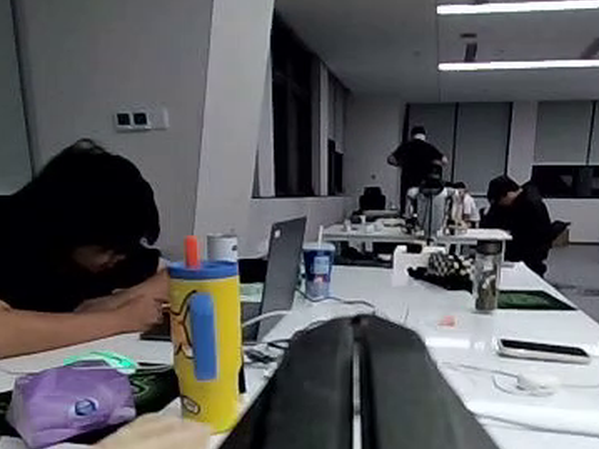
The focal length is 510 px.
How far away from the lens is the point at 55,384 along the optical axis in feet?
1.986

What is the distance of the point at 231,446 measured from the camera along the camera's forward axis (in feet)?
0.208

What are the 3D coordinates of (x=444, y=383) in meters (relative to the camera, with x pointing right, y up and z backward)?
(0.022, -0.023, -0.071)

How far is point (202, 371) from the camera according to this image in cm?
59.0

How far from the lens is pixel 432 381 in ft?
0.229

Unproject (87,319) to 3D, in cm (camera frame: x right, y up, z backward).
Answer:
(-42.7, -19.4, -104.0)

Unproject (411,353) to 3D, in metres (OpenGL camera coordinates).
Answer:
(0.018, -0.020, -0.077)

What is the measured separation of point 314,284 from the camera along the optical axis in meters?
1.460

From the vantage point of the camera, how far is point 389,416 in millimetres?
62

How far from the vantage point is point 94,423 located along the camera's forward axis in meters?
0.606

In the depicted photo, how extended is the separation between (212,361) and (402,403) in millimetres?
556

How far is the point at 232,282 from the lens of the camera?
0.606 m

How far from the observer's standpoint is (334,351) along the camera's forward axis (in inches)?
3.10
